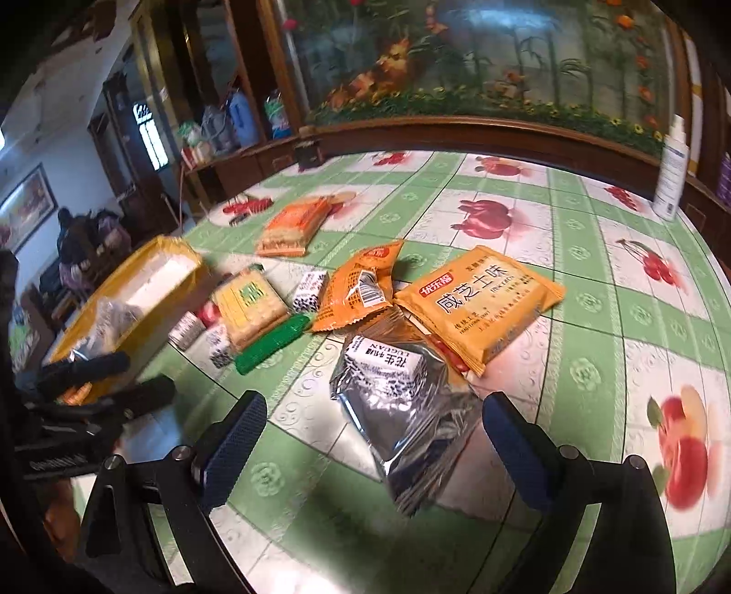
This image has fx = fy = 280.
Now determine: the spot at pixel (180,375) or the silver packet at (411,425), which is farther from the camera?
spot at pixel (180,375)
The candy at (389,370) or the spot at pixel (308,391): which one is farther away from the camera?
spot at pixel (308,391)
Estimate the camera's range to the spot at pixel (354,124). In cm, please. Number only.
104
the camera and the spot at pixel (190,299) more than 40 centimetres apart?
no
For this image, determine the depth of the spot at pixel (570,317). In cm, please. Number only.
16
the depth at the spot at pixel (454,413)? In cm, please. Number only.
12
